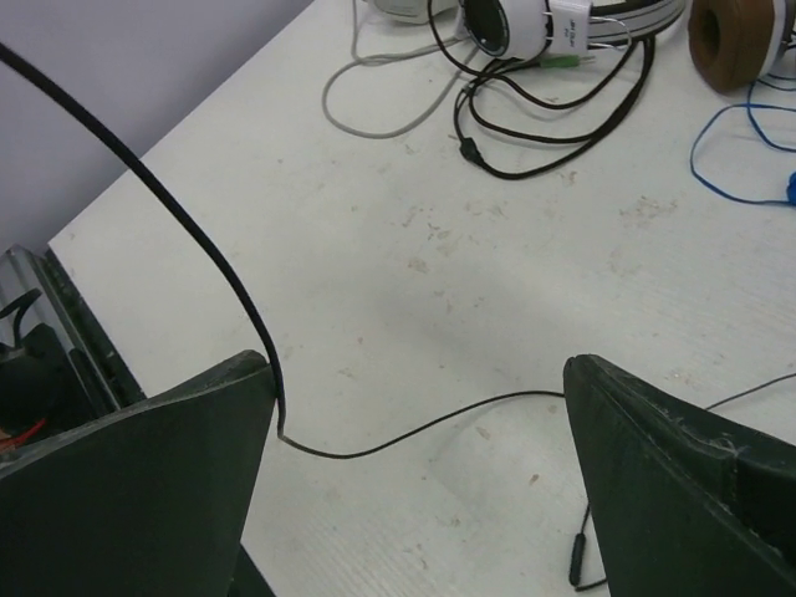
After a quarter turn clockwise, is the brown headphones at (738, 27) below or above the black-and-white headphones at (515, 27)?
below
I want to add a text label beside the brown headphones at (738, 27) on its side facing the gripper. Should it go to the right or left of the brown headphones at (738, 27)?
left
